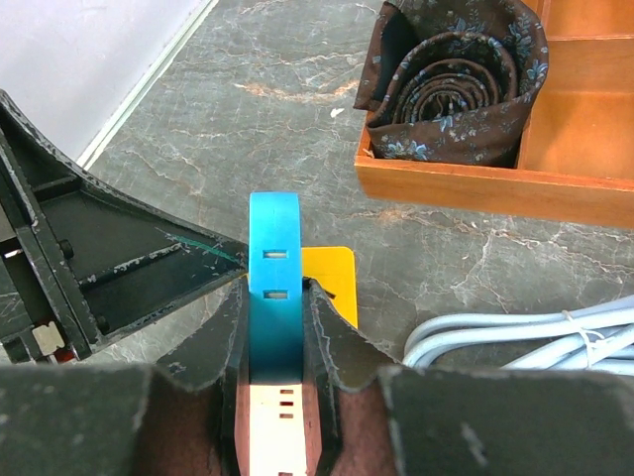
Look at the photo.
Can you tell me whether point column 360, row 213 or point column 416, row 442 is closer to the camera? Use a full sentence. Measured from the camera, the closer of point column 360, row 213 and point column 416, row 442 is point column 416, row 442.
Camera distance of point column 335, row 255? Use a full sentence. In this image, the depth of point column 335, row 255 is roughly 20.2 cm.
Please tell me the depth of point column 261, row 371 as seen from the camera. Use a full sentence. The distance between the lens and point column 261, row 371 is 12.3 cm.
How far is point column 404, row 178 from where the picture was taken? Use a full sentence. Relative to the camera, point column 404, row 178 sits at a depth of 25.9 cm.
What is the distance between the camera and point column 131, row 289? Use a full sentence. The scene depth at point column 131, row 289 is 16.0 cm.
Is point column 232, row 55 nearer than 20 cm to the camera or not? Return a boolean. False
